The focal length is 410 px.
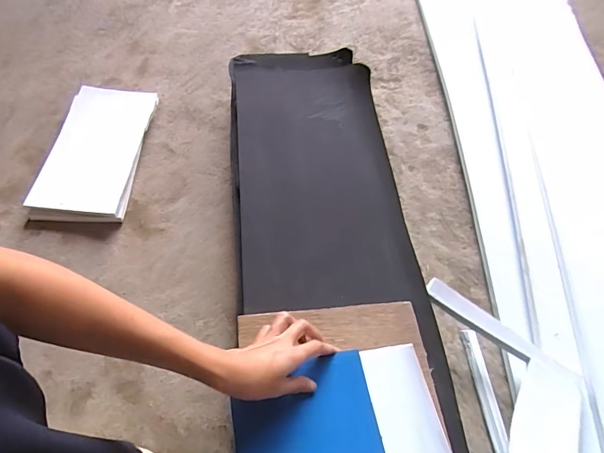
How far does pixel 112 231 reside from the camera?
64.6 centimetres

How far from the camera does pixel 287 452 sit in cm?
44.8

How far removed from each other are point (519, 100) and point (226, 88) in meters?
0.584

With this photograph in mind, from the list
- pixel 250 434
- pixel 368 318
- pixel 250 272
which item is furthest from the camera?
pixel 250 272

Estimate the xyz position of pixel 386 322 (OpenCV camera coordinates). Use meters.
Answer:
(0.106, 0.122, 0.526)

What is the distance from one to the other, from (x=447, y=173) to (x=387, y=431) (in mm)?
474

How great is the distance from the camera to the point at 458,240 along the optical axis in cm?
69.4

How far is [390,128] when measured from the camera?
804 mm

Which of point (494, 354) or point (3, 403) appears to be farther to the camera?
point (494, 354)

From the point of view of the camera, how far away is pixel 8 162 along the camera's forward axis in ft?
2.274

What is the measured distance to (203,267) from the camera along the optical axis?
24.66 inches

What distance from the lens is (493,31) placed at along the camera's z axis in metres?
0.951

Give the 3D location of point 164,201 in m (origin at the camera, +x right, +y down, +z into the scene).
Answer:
(-0.239, -0.043, 0.685)

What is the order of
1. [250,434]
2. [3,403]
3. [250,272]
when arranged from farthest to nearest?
[250,272]
[250,434]
[3,403]

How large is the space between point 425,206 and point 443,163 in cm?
10.9

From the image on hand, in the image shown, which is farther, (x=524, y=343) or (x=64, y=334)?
(x=524, y=343)

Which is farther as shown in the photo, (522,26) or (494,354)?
(522,26)

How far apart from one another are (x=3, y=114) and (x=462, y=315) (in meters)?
0.877

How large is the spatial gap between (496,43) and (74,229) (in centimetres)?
94.5

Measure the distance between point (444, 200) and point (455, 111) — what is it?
0.740 ft

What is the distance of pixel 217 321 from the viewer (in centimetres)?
58.8

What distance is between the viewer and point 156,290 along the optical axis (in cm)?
60.2

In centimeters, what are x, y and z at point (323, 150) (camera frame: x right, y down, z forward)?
(3.3, -12.5, 67.2)
